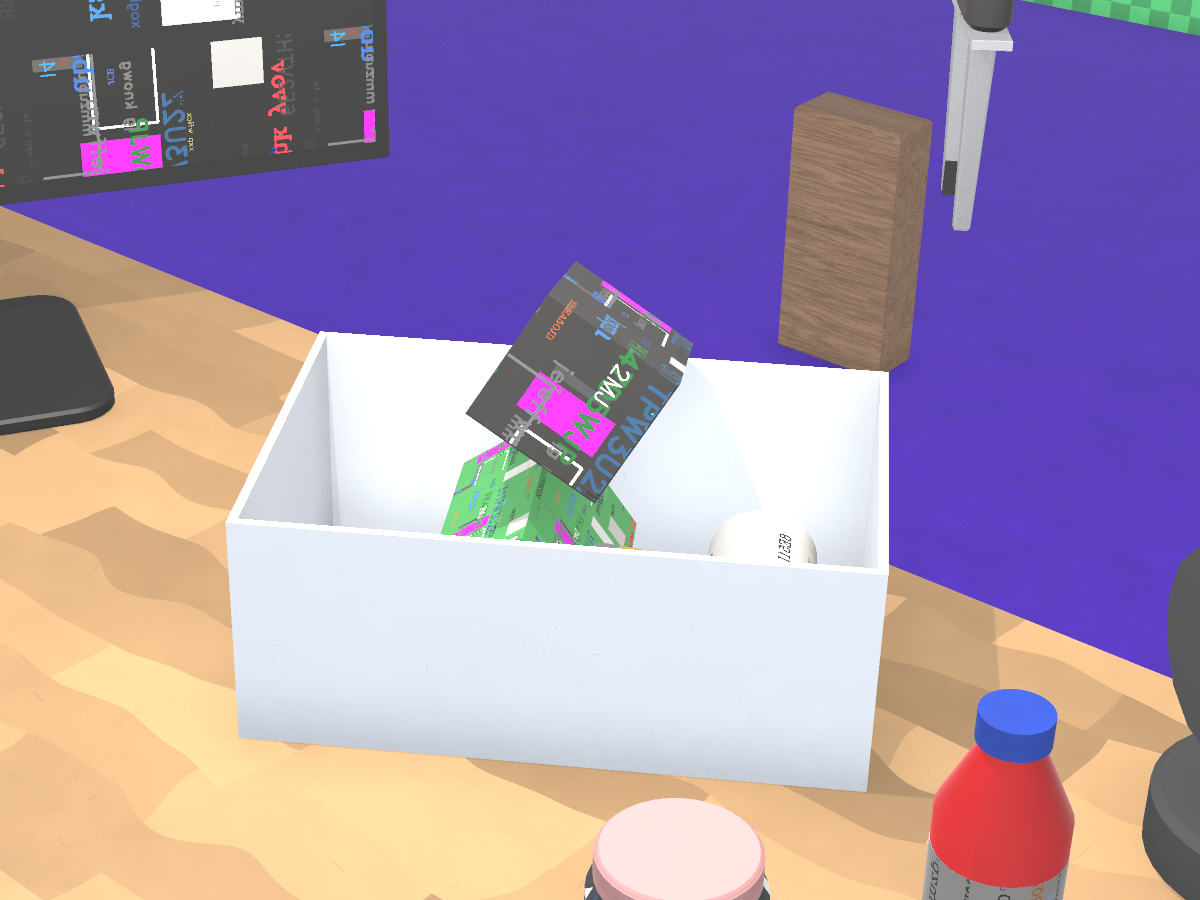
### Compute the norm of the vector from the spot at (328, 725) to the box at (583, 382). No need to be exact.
About 20 cm.

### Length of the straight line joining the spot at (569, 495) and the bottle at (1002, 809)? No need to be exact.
About 35 cm.

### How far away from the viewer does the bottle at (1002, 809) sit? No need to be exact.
About 87 cm.

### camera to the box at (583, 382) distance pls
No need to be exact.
About 107 cm.

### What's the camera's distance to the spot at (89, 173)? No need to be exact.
About 139 cm.

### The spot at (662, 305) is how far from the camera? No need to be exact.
About 333 cm.

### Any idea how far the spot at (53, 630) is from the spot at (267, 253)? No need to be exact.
About 231 cm.

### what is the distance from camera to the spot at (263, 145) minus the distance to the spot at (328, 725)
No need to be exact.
About 33 cm.

